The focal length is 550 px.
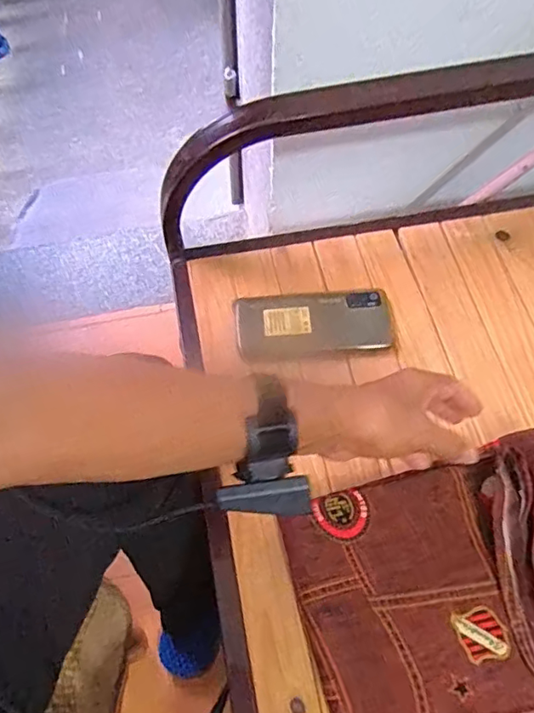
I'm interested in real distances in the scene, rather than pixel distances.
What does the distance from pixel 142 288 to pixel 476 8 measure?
2.233ft

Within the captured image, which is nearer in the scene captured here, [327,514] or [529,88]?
[327,514]

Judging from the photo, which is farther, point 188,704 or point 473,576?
point 188,704

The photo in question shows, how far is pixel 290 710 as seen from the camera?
411mm

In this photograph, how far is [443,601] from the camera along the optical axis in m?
0.45

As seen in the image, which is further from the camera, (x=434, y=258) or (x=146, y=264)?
(x=146, y=264)

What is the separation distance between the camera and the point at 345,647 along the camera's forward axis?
0.42 m

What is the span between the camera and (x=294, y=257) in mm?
649

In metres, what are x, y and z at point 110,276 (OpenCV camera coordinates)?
(-0.319, -0.158, 1.111)

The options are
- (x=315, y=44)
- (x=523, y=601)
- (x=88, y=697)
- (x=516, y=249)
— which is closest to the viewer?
(x=523, y=601)

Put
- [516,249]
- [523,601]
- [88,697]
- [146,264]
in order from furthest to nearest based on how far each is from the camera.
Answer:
[146,264] > [516,249] > [88,697] > [523,601]

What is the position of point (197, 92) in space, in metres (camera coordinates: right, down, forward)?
(-0.203, -0.738, 1.627)

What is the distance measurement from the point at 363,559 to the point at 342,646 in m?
0.07

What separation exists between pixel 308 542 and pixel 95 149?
56.59 inches

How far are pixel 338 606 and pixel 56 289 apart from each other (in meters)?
0.88

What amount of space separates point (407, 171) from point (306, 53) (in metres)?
0.25

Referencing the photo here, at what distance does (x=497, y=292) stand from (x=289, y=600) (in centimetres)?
40.1

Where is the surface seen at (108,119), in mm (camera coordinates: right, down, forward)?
(-463, -674, 1626)

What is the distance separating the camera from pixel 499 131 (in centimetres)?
91.3

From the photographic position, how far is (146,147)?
62.63 inches

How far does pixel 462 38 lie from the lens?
81.5 centimetres

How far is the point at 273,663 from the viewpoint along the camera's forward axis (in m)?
0.43

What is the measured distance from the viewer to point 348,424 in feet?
1.27
